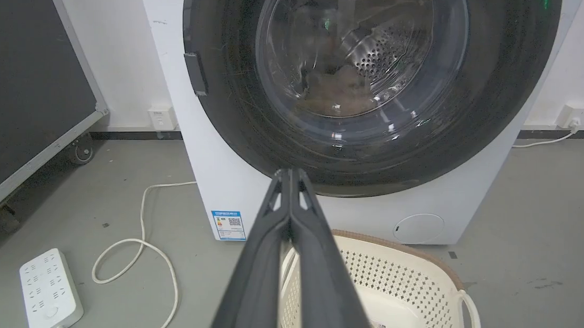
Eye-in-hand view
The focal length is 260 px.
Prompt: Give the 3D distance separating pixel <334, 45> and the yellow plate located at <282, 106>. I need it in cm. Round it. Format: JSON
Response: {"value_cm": null}

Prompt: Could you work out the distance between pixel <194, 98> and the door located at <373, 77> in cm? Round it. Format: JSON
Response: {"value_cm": 30}

